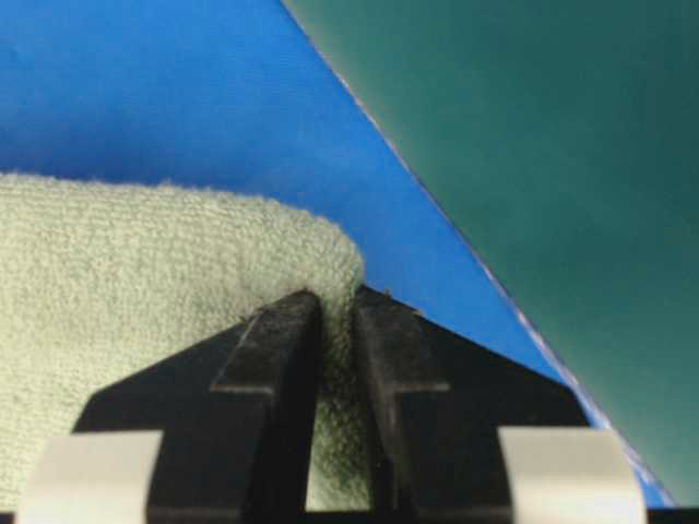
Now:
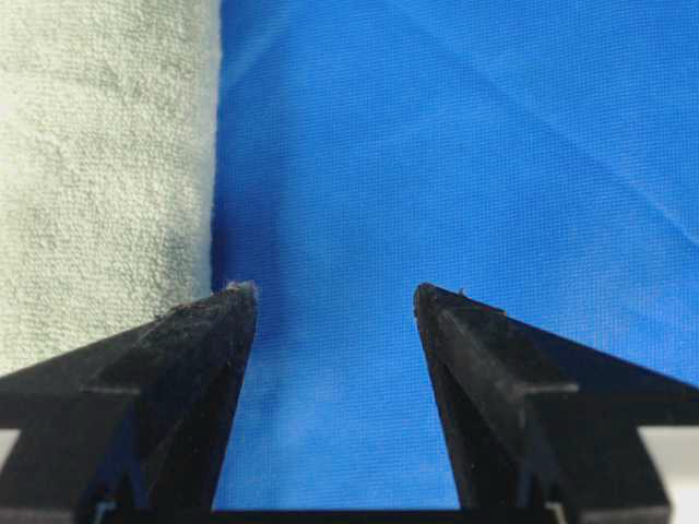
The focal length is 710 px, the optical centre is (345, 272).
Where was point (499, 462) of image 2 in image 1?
on the gripper
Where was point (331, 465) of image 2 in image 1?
out of view
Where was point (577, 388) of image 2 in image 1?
on the gripper
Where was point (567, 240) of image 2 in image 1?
out of view
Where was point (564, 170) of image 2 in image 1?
out of view
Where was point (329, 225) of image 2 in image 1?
out of view
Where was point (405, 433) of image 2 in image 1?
out of view
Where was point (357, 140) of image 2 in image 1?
out of view
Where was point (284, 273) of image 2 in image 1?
out of view
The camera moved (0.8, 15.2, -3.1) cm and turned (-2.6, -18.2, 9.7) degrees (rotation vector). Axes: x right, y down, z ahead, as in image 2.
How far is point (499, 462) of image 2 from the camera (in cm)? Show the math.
Same point in image 1: it moves with the camera, so can't triangulate
Estimated depth ≈ 11.6 cm
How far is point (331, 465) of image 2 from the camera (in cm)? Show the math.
Same point in image 1: out of view, so can't triangulate
Estimated depth ≈ 25.0 cm
